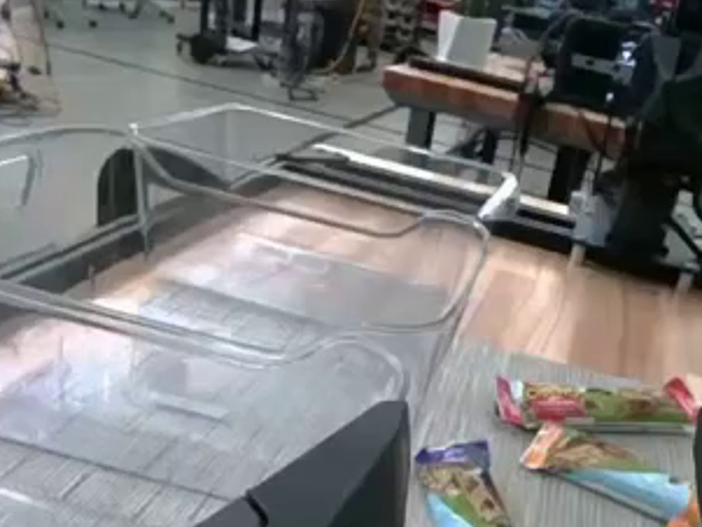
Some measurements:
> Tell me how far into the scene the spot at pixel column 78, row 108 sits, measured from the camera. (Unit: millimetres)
3437 mm
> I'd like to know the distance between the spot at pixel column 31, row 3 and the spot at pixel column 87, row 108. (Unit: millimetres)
1082 mm
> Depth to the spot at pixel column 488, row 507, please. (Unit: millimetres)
325 mm
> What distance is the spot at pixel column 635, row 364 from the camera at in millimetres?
503 mm
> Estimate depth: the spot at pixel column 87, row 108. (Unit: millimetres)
3449 mm
